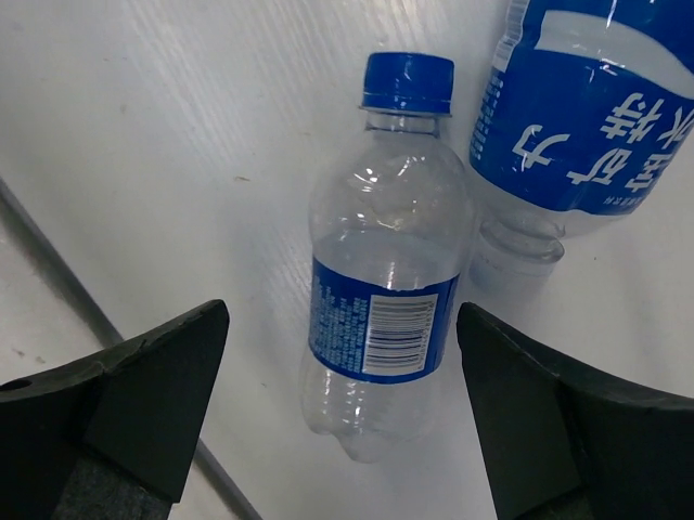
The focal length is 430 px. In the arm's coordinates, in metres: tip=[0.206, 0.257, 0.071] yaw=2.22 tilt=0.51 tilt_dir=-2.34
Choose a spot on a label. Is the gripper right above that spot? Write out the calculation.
Label: pixel (374, 333)
Going straight down, the gripper lands at: (340, 311)
Error right in the picture ≈ 0.012 m
Error up in the picture ≈ -0.007 m
Picture right, in the arm's axes = (cos(yaw), sin(yaw)) = (cos(2.22), sin(2.22)) = (-0.605, 0.797)
Picture up, in the arm's axes = (-sin(yaw), cos(yaw)) = (-0.797, -0.605)
Move = error right × picture right + error up × picture up = 0.012 × (-0.605, 0.797) + (-0.007) × (-0.797, -0.605) = (-0.002, 0.014) m
Target = tip + move = (0.206, 0.257) + (-0.002, 0.014) = (0.204, 0.271) m
Length of the move = √((-0.002)² + 0.014²) = 0.014 m
Lined up (within 0.02 m)? 0.014 < 0.02, so yes
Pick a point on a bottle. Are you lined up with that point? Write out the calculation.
Bottle: pixel (392, 216)
Going straight down, the gripper lands at: (340, 311)
Error right in the picture ≈ 0.017 m
Error up in the picture ≈ 0.032 m
Picture right, in the arm's axes = (cos(yaw), sin(yaw)) = (cos(2.22), sin(2.22)) = (-0.605, 0.797)
Picture up, in the arm's axes = (-sin(yaw), cos(yaw)) = (-0.797, -0.605)
Move = error right × picture right + error up × picture up = 0.017 × (-0.605, 0.797) + 0.032 × (-0.797, -0.605) = (-0.036, -0.006) m
Target = tip + move = (0.206, 0.257) + (-0.036, -0.006) = (0.170, 0.251) m
Length of the move = √((-0.036)² + (-0.006)²) = 0.036 m
Lined up (within 0.02 m)? 0.036 ≥ 0.02, so no
